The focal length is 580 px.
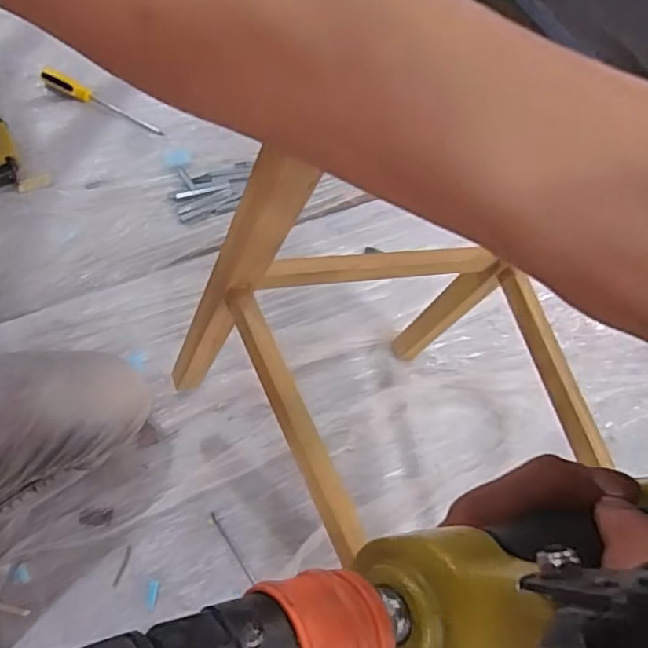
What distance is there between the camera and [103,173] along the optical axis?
1000 mm

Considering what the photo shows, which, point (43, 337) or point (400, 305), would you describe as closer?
point (43, 337)

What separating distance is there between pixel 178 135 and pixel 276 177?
0.698m

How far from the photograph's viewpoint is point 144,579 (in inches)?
27.51

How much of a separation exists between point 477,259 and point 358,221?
35.0cm

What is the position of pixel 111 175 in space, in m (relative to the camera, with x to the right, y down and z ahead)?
(-0.386, -0.266, 1.006)

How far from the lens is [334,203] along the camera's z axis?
1.046 metres

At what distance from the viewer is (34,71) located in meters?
1.091

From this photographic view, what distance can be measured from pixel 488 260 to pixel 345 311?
26.4 centimetres

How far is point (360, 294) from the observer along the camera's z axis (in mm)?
955

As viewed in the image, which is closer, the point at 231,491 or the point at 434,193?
the point at 434,193

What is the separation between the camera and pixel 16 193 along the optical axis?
3.122ft

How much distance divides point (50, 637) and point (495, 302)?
0.804m

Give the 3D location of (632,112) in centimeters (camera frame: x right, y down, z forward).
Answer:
(7.2, -5.0, 15.7)

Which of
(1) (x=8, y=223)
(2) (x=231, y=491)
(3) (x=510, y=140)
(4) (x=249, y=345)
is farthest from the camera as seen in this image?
(1) (x=8, y=223)

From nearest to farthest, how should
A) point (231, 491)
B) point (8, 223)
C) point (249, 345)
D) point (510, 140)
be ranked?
point (510, 140) < point (249, 345) < point (231, 491) < point (8, 223)

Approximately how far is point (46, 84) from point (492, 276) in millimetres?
917

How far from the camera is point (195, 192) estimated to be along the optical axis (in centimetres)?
101.6

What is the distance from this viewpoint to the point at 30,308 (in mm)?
861

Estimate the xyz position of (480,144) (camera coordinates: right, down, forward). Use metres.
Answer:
(0.038, -0.045, 0.158)

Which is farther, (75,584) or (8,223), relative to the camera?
(8,223)

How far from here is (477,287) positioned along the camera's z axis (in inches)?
29.97

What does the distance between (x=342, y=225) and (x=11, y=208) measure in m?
0.576
